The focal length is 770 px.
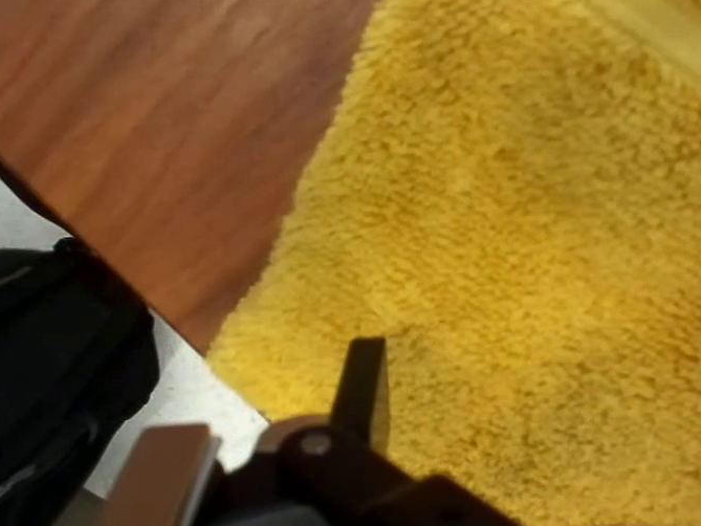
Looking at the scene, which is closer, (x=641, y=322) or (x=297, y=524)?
(x=297, y=524)

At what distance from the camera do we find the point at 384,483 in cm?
10.2

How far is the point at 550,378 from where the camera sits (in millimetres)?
174

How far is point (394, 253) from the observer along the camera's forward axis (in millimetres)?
178

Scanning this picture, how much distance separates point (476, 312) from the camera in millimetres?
176

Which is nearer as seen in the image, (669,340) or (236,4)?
(669,340)

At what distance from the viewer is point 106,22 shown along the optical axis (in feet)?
0.634

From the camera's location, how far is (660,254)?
6.21 inches

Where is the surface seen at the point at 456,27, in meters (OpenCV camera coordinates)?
(0.022, -0.048, 0.156)

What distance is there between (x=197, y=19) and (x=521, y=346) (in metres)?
0.107

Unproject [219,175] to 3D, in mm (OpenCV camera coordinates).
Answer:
(-32, -22, 199)

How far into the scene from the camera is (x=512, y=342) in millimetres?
175

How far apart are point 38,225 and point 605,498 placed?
3.526 ft

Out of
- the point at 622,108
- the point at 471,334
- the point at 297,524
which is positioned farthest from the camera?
the point at 471,334

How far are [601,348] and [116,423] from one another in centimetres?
95.4

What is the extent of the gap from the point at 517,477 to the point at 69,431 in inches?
33.10

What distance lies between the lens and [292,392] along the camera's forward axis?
0.200m

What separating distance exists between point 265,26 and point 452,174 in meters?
0.057

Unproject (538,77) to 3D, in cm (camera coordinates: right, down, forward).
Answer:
(3.8, -3.8, 15.3)

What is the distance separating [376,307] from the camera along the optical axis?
18.4 centimetres

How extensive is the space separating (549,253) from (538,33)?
47mm

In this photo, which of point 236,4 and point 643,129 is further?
point 236,4

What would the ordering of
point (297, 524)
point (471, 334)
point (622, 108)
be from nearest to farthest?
point (297, 524), point (622, 108), point (471, 334)
